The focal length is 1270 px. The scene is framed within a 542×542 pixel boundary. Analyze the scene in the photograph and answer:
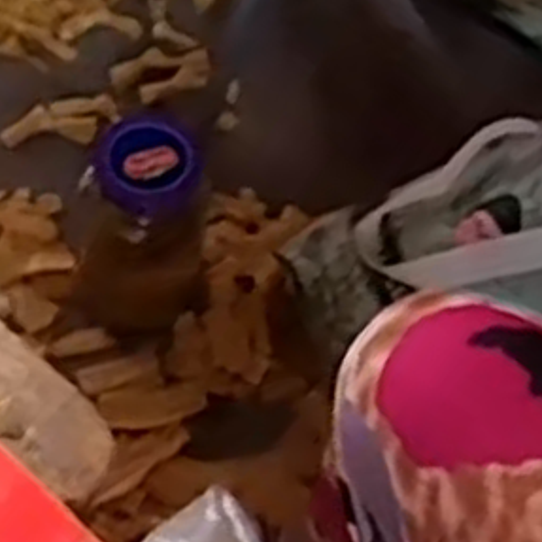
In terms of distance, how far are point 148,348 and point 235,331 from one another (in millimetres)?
67

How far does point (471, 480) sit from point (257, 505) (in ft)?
1.45

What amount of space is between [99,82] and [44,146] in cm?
7.7

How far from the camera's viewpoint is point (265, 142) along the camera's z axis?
110.4cm

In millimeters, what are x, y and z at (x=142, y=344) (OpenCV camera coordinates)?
(-95, 54, 946)

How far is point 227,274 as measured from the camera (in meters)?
0.97

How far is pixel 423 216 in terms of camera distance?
0.86 metres

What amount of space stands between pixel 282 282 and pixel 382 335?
452 mm

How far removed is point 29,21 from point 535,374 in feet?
2.33

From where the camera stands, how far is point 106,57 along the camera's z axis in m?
1.07

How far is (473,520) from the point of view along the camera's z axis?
0.47 meters

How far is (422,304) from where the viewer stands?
1.684ft

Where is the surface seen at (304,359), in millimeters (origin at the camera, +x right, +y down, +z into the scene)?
(25, 66, 967)

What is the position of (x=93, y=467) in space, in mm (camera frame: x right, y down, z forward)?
(-63, 70, 456)

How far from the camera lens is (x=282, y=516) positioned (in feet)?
2.92

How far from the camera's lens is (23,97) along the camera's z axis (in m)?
1.05

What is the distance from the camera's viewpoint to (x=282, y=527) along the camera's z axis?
2.894ft
